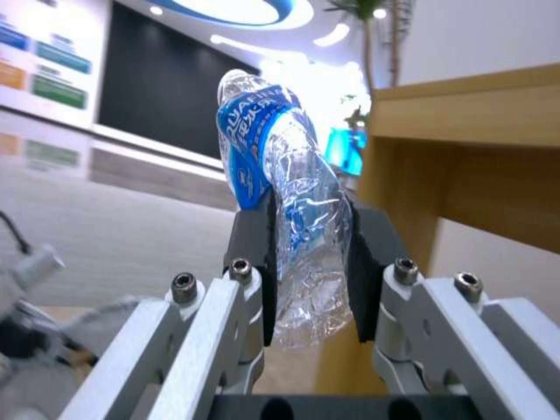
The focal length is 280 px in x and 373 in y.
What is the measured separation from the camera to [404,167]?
907mm

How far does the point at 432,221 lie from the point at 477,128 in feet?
1.51

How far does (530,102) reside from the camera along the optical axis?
53.4 centimetres

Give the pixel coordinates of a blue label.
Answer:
[251,140]

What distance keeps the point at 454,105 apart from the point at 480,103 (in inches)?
2.39

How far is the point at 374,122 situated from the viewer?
0.84m

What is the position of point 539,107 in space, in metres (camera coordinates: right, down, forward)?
(0.481, -0.139, 0.522)

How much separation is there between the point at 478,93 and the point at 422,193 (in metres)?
0.38

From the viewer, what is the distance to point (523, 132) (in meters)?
0.54

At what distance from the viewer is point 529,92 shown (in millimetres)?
537

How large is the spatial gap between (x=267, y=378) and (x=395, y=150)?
2.177 ft

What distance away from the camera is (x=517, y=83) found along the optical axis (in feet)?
1.82

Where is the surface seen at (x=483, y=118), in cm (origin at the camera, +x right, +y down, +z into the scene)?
(44.2, -14.5, 61.1)

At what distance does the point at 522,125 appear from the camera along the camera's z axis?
54.2 cm

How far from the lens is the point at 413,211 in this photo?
0.97 meters
